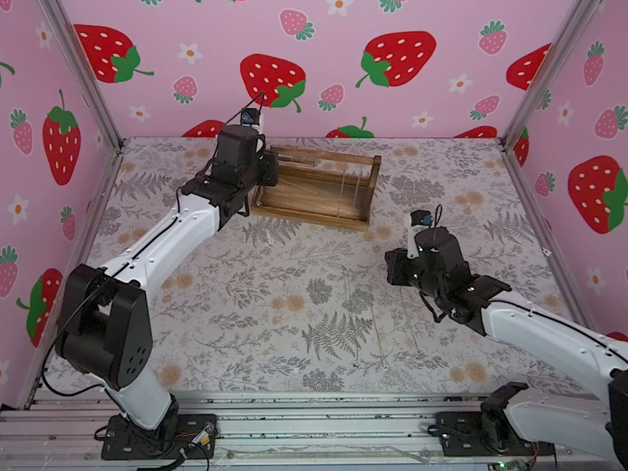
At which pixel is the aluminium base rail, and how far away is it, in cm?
(270, 444), 75.3 cm
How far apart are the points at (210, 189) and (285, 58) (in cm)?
55.5
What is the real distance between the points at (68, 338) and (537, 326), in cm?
57.9
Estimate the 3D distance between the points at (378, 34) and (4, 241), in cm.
93.7
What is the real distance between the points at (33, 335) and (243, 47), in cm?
81.2
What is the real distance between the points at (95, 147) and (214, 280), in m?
0.555
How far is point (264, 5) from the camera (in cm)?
95.2
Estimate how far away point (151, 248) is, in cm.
51.7
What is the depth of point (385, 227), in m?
1.048
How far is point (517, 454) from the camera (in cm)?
73.2
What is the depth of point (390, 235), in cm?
103.8
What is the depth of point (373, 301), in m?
0.923
